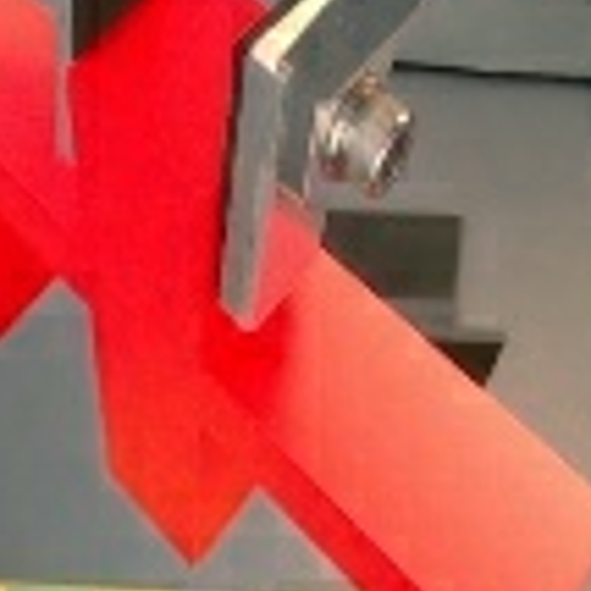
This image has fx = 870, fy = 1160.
Query: Which one is more in the foreground, the spot at [521, 102] or the spot at [295, 91]?
Result: the spot at [295, 91]
Query: Straight-line distance, the spot at [107, 488] to the spot at [582, 267]? I need it in centimetres. No need to be exact. Don't use digits.
Result: thirty-three centimetres
Query: Depth estimate for the spot at [107, 488], please. I need it in centimetres. No need to be exact. Don't use digits.
Result: forty-six centimetres
